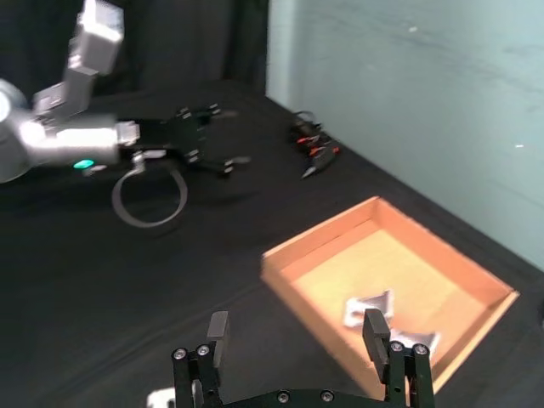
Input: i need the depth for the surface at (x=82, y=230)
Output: approx. 42cm
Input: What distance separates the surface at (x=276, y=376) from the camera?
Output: approx. 31cm
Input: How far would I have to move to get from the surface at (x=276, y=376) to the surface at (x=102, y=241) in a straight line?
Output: approx. 26cm
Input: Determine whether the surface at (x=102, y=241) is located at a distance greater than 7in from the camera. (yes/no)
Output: yes
